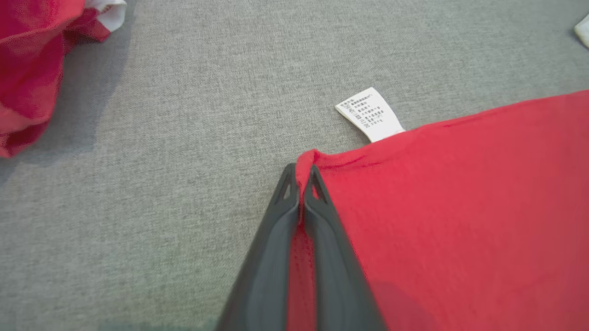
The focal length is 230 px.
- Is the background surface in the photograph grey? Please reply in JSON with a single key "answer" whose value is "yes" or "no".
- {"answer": "yes"}
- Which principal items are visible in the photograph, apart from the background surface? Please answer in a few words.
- Red fabric, a white printed label, dark gripper fingers
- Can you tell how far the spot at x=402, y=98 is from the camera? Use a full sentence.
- Relative to the camera, the spot at x=402, y=98 sits at a depth of 12.8 centimeters.
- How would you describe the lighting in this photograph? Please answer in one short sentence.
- The lighting is soft and fairly even, without harsh shadows.
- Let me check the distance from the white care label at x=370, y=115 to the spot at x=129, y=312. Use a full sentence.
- A straight line from the white care label at x=370, y=115 to the spot at x=129, y=312 would be 14.5 centimeters long.
